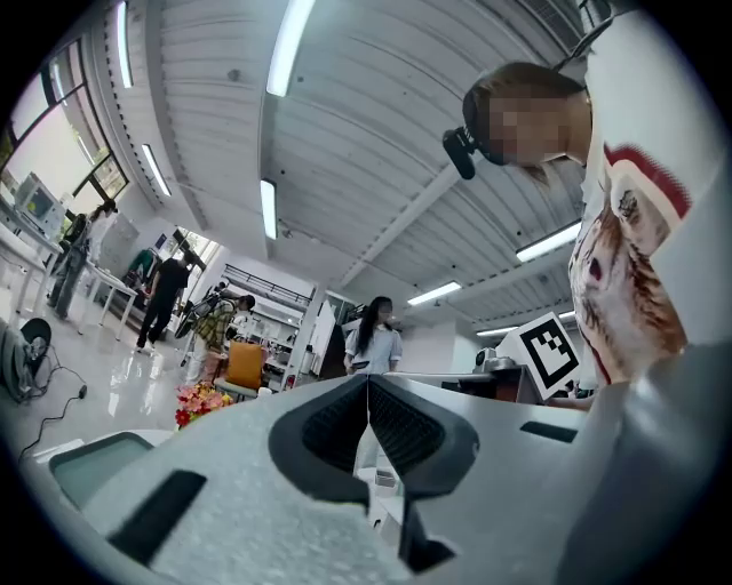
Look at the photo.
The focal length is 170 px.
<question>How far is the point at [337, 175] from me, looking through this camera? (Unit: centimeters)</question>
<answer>183.9 cm, roughly.</answer>
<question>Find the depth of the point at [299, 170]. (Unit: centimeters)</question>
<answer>Close to 184.2 cm.</answer>
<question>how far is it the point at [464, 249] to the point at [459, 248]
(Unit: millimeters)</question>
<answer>About 93 mm apart.</answer>
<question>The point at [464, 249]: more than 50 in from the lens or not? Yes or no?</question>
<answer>yes</answer>
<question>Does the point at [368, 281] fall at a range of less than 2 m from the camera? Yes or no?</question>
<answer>no</answer>
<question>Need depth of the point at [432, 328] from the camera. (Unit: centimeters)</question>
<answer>It's about 516.2 cm away.</answer>
